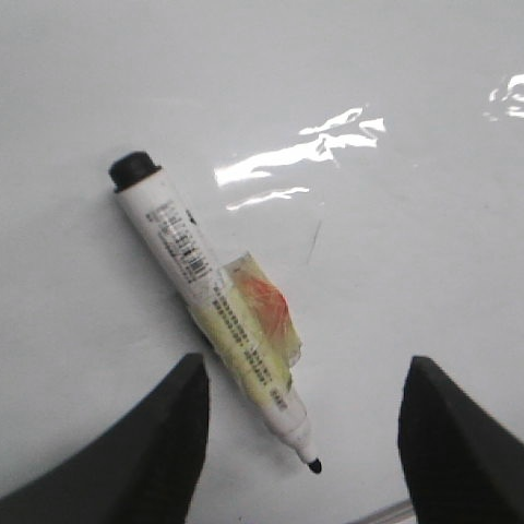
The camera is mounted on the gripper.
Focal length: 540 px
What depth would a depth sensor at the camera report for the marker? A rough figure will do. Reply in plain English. In this image, the depth of the marker is roughly 16 cm.
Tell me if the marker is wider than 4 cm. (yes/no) no
